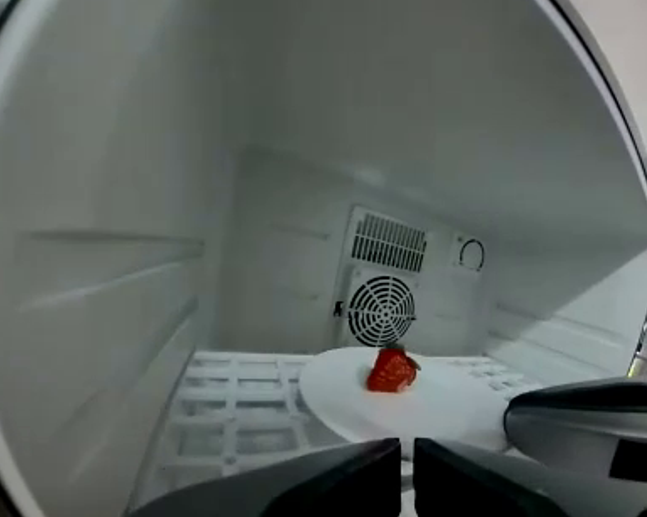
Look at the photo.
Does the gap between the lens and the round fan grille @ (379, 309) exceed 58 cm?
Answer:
no
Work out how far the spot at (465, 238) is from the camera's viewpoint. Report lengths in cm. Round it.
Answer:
It's roughly 29 cm from the lens.
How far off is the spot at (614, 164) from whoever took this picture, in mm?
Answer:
Approximately 84 mm.
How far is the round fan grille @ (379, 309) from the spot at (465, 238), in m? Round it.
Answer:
Somewhere around 0.15 m.
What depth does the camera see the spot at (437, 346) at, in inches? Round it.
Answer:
Its depth is about 11 in.
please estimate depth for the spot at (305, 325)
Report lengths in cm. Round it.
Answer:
About 24 cm.
